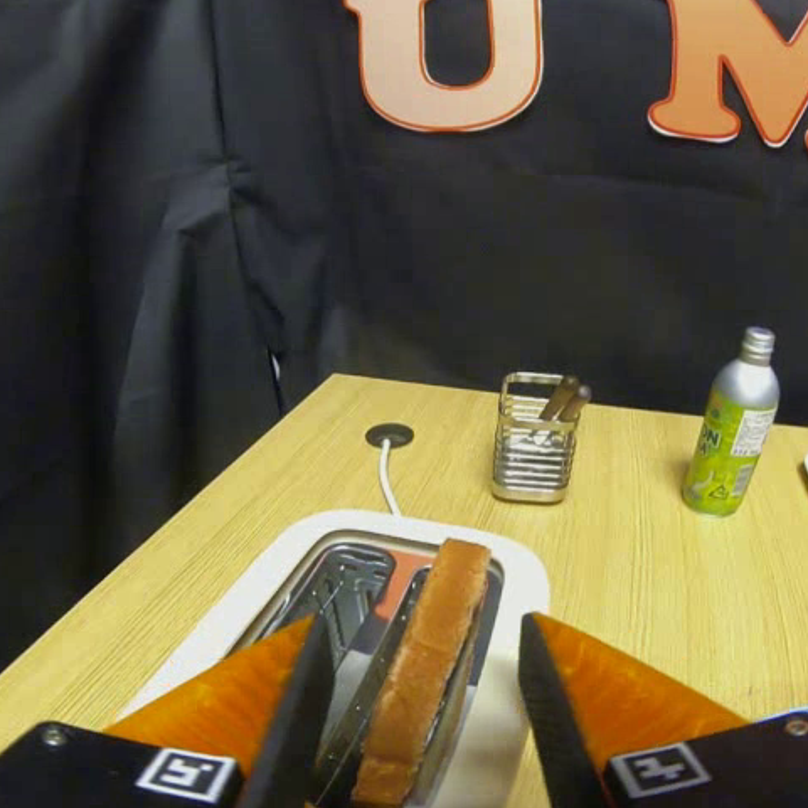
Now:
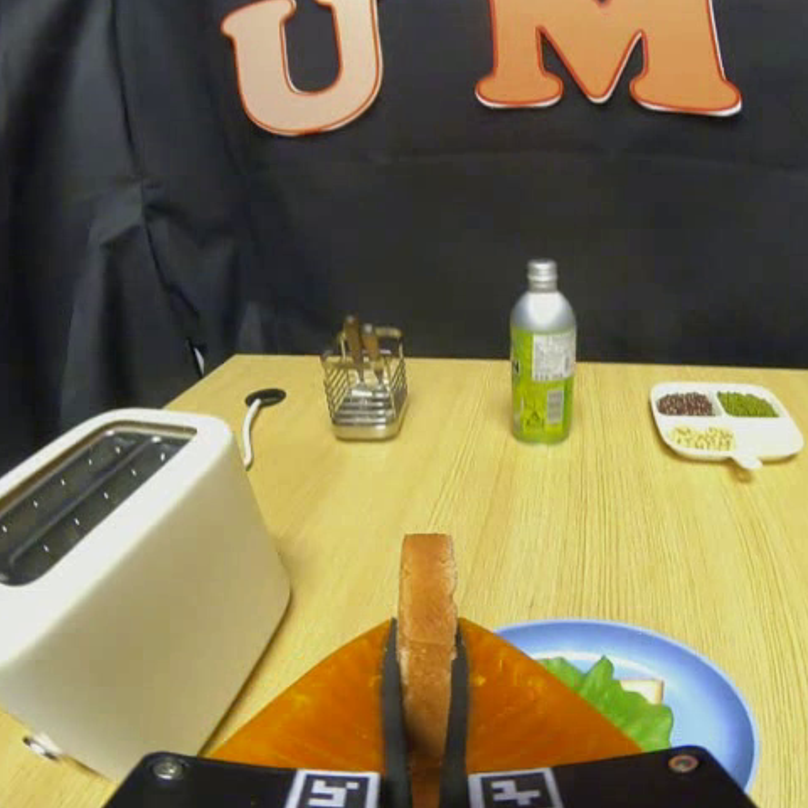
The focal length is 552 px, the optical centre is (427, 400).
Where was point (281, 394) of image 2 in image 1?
[408, 432]
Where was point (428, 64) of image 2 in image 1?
[588, 75]
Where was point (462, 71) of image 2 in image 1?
[630, 89]
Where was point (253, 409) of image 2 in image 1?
[384, 452]
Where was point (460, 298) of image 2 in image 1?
[593, 335]
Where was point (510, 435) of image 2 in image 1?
[683, 502]
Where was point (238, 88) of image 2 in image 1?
[359, 71]
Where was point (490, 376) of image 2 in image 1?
[636, 429]
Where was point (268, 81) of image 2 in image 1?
[399, 67]
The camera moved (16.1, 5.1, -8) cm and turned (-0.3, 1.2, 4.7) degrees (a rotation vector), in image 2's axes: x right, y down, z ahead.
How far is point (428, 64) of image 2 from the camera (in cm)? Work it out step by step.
Same point in image 1: (588, 75)
Lens distortion: too large to triangulate
Depth by eye ≈ 66.1 cm
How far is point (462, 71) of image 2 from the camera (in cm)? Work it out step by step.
Same point in image 1: (630, 89)
Lens distortion: too large to triangulate
Depth by eye ≈ 65.4 cm
